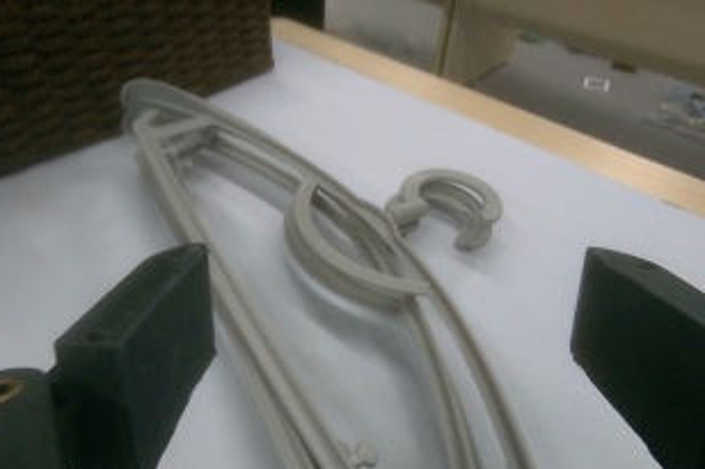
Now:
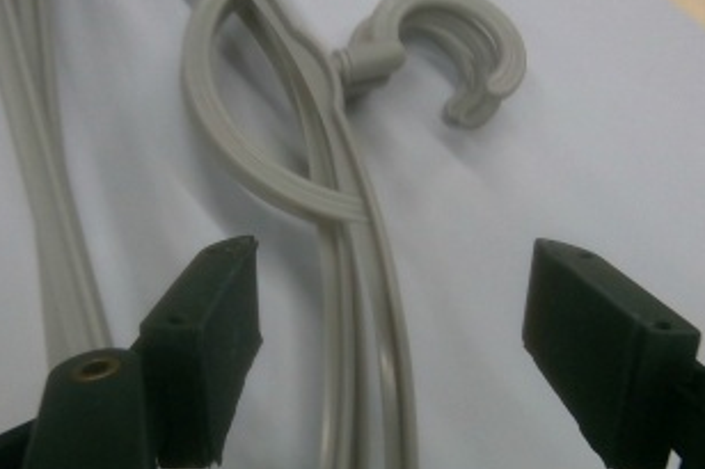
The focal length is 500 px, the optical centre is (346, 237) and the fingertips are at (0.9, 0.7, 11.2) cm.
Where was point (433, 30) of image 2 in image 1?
[437, 198]
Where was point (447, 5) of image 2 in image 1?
[444, 180]
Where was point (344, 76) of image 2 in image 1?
[395, 219]
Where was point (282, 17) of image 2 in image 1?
[347, 195]
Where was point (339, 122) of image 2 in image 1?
[400, 241]
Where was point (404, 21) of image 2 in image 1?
[420, 191]
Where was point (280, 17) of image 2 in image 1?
[346, 195]
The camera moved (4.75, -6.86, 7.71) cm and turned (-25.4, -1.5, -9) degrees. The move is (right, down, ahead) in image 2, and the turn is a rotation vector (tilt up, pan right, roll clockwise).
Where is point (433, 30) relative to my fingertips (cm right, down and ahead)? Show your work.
Same point in image 1: (437, 198)
Lens distortion: small
Corrected for the turn = (437, 198) rotated by (25.4, 1.5, 9) degrees = (490, -30)
Shift in y = -30 − 30 = -60 px
Pixels from centre = -30 − 237 = -267 px
Depth = (focal length × move down − pixels from centre × move ahead) / shift = (500 × (-6.86) − (-267) × 7.71) / (-60) = (-3430 − (-2058.57)) / (-60) = -1371.43 / (-60) = 22.9 cm
Right of the camera = (x − centre x) × depth / focal length = (433 − 346) × 22.9 / 500 = 4.0 cm
Down from the camera = (y − centre y) × depth / focal length = (30 − 237) × 22.9 / 500 = -9.5 cm
From the fingertips = (right, down, depth) − fingertips = (4.0, -9.5, 22.9) − (0.9, 0.7, 11.2) = (3.1, -10.2, 11.7) cm
Would closing now pinch that exact spot? no
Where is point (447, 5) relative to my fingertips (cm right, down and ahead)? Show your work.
Same point in image 1: (444, 180)
Lens distortion: small
Corrected for the turn = (444, 180) rotated by (25.4, 1.5, 9) degrees = (503, -53)
Shift in y = -53 − 5 = -58 px
Pixels from centre = -53 − 237 = -290 px
Depth = (focal length × move down − pixels from centre × move ahead) / shift = (500 × (-6.86) − (-290) × 7.71) / (-58) = (-3430 − (-2235.9)) / (-58) = -1194.1 / (-58) = 20.6 cm
Right of the camera = (x − centre x) × depth / focal length = (447 − 346) × 20.6 / 500 = 4.2 cm
Down from the camera = (y − centre y) × depth / focal length = (5 − 237) × 20.6 / 500 = -9.6 cm
From the fingertips = (right, down, depth) − fingertips = (4.2, -9.6, 20.6) − (0.9, 0.7, 11.2) = (3.3, -10.3, 9.4) cm
Would closing now pinch that exact spot? no
